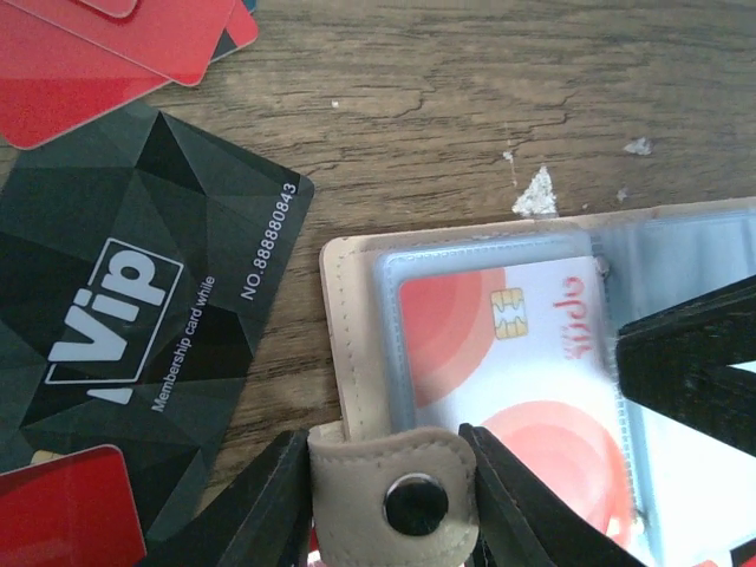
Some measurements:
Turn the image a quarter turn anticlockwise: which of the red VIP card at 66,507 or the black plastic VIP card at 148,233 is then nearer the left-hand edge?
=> The black plastic VIP card.
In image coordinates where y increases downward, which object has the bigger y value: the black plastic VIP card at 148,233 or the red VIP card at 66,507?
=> The red VIP card.
